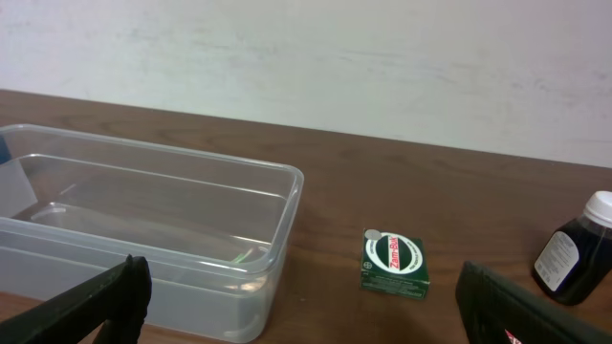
### Would the bottle at pixel (572, 266) sit on the left once the photo is rotated through 180 degrees?
Yes

### Which side of the frame should the arm head for if it wants to touch the bottle at pixel (572, 266): right or left?
Right

